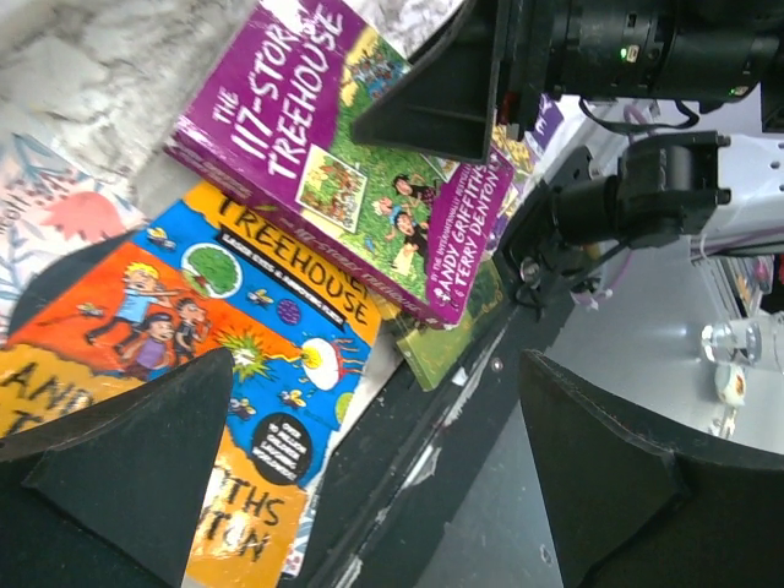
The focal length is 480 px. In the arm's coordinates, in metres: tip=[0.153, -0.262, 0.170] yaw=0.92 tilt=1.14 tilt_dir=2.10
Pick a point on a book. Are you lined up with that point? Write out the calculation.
Book: pixel (404, 219)
Where the gripper would land, going straight down: (254, 361)
Error right in the picture ≈ 0.094 m
Error up in the picture ≈ 0.086 m
Picture right, in the arm's axes = (cos(yaw), sin(yaw)) = (cos(0.92), sin(0.92)) = (0.606, 0.796)
Picture up, in the arm's axes = (-sin(yaw), cos(yaw)) = (-0.796, 0.606)
Move = error right * picture right + error up * picture up = 0.094 * (0.606, 0.796) + 0.086 * (-0.796, 0.606) = (-0.011, 0.127) m
Goal = tip + move = (0.153, -0.262) + (-0.011, 0.127) = (0.142, -0.135) m
Length of the move = sqrt((-0.011)^2 + 0.127^2) = 0.127 m
Lined up (within 0.02 m)? 0.127 >= 0.02, so no
